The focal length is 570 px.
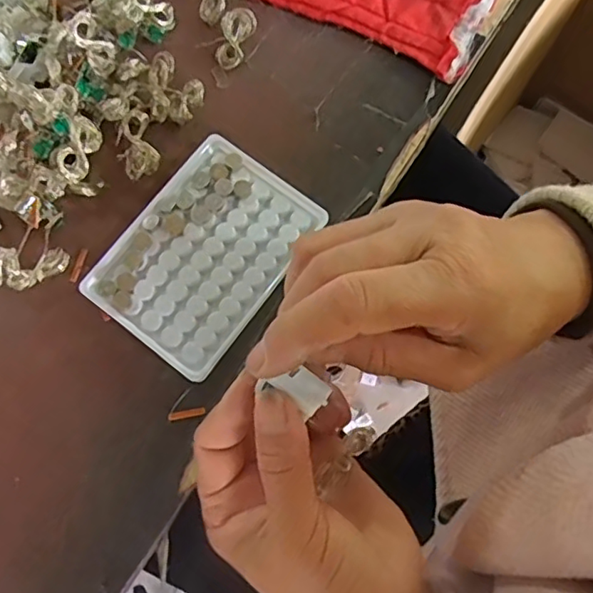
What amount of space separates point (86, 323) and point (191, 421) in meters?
0.09

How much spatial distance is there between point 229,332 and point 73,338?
97 millimetres

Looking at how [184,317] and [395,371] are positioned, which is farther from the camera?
[184,317]

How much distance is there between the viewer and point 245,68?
39.2 cm

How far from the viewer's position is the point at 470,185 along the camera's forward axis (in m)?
0.53

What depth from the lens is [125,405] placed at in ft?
1.12

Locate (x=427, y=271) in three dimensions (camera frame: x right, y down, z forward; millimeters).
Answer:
(44, -8, 191)

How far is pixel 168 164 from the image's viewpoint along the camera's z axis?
37.4 centimetres

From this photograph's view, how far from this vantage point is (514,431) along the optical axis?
39.2 centimetres

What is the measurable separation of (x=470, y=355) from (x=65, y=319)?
24.6cm

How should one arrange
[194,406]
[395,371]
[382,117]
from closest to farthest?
[395,371] < [194,406] < [382,117]

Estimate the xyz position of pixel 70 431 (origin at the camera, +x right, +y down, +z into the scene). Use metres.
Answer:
(-0.134, 0.080, 0.340)

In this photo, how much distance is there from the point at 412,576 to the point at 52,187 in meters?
0.30

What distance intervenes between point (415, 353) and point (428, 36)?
26.0cm

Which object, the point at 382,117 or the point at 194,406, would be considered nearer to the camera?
the point at 194,406

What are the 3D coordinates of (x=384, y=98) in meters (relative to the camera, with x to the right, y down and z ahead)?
(0.059, -0.133, 0.384)

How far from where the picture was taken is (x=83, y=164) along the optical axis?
0.36m

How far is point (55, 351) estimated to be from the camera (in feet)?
1.15

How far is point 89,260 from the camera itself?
0.36m

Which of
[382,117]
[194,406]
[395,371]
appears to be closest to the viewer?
[395,371]

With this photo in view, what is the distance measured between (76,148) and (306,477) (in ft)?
0.84

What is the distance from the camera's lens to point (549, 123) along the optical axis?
42.15 inches
